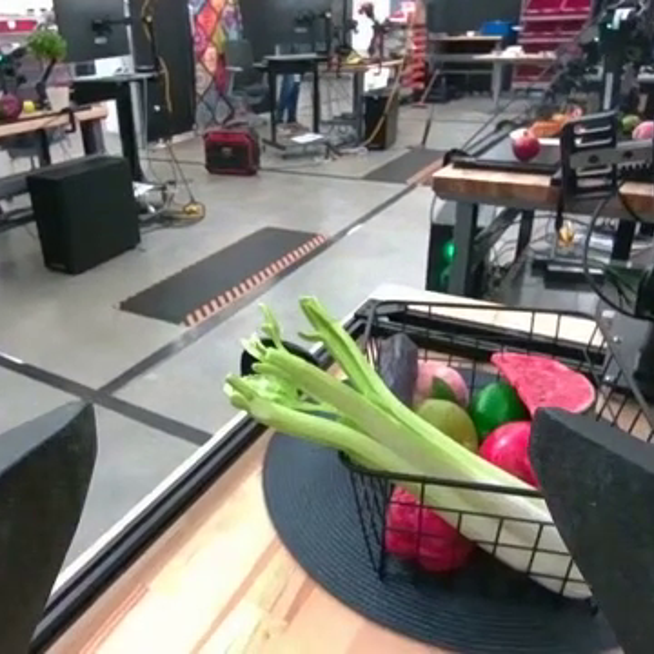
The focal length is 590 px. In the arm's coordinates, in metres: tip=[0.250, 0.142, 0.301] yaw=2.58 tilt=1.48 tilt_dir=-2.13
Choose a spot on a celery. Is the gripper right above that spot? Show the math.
Celery: at (360, 409)
Going straight down, the gripper lands: below the image
Gap right in the image ≈ 0.041 m
Gap up in the image ≈ 0.242 m
Image right, in the arm's axes = (cos(yaw), sin(yaw)) = (cos(2.58), sin(2.58)) = (-0.846, 0.533)
Image up, in the arm's axes = (-sin(yaw), cos(yaw)) = (-0.533, -0.846)
Move = gap right * image right + gap up * image up = 0.041 * (-0.846, 0.533) + 0.242 * (-0.533, -0.846) = (-0.164, -0.183) m
Goal = tip + move = (0.250, 0.142) + (-0.164, -0.183) = (0.086, -0.041) m
Distance to move = sqrt((-0.164)^2 + (-0.183)^2) = 0.246 m
Lined up (within 0.02 m)? 0.246 >= 0.02, so no
